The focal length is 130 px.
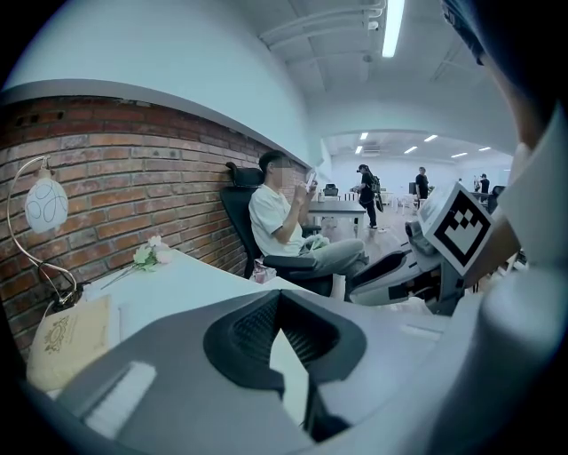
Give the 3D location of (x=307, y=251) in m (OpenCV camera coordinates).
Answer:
(0.181, 0.171, 0.838)

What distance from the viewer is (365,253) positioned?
2.480 feet

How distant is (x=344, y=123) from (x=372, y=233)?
100.37 inches

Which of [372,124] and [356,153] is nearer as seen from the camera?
[372,124]

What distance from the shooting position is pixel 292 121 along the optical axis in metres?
1.60

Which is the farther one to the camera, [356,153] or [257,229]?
[356,153]

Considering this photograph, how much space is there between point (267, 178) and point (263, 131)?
480mm

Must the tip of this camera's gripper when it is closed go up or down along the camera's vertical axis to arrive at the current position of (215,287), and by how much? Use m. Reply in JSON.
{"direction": "down", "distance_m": 0.096}

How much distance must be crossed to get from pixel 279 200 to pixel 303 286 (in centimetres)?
55.0

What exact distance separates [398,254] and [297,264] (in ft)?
1.38

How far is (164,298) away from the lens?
0.23m

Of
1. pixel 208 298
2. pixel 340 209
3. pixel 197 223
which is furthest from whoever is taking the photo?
pixel 340 209

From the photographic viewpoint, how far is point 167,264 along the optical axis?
378 millimetres

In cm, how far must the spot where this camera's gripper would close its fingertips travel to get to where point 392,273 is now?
13.0

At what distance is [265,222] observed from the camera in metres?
0.74

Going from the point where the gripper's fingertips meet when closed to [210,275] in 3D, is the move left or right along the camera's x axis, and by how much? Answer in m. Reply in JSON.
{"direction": "left", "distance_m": 0.198}

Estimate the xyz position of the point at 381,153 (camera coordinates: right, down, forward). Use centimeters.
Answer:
(425.3, -297.7, 439.9)

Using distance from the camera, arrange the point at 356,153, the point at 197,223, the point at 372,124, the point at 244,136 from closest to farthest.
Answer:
1. the point at 197,223
2. the point at 244,136
3. the point at 372,124
4. the point at 356,153

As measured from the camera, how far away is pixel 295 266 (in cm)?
53.9

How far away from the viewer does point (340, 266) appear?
0.73 metres

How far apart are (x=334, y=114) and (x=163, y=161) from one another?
3052mm

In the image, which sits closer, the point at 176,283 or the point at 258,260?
the point at 176,283

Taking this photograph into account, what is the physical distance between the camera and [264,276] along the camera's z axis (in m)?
0.70

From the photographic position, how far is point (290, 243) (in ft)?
2.68

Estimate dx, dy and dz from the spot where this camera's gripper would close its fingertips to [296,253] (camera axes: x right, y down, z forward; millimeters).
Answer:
(99, 126, 691)

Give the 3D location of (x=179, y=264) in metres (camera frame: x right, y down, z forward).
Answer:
(-0.340, 0.137, 0.385)

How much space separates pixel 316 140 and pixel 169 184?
278.0 centimetres
